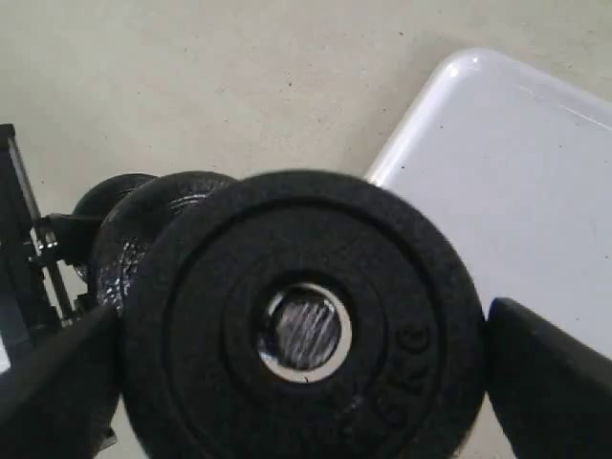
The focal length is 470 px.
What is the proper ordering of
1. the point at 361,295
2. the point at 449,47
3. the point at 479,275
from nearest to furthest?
1. the point at 361,295
2. the point at 479,275
3. the point at 449,47

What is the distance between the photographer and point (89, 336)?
10.0 cm

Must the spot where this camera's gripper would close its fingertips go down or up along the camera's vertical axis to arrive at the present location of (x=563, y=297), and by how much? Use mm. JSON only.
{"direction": "down", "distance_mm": 25}

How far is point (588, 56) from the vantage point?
337mm

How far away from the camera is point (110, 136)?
45.9 centimetres

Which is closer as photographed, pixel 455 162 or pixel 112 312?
pixel 112 312

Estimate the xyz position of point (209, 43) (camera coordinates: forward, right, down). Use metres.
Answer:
(0.438, -0.087, -0.154)

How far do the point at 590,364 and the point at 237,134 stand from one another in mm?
361

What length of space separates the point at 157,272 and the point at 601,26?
36.8 centimetres

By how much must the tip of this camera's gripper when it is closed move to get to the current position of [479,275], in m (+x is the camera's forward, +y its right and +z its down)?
(0.218, 0.123, 0.013)

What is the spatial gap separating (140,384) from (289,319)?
0.110 feet

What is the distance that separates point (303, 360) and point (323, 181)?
0.127ft

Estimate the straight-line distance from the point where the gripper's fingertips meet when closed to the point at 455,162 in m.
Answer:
0.268

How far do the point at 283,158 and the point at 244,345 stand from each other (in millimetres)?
309

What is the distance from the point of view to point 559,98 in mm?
335

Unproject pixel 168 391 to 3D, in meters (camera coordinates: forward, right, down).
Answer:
(0.099, -0.028, 0.038)

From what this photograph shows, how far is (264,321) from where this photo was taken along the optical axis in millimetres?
101

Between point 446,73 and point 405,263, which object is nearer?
point 405,263

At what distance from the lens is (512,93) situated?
0.347m

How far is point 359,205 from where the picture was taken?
101 millimetres

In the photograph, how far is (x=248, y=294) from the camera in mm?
100

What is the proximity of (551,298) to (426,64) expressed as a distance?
0.639ft

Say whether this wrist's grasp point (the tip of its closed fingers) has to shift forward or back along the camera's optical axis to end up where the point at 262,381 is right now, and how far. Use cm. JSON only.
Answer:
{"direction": "back", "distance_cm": 2.0}

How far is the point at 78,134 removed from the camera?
1.545 ft

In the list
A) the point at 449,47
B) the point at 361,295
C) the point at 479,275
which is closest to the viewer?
the point at 361,295

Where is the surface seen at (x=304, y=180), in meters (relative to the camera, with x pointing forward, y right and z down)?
(0.101, 0.000, -0.006)
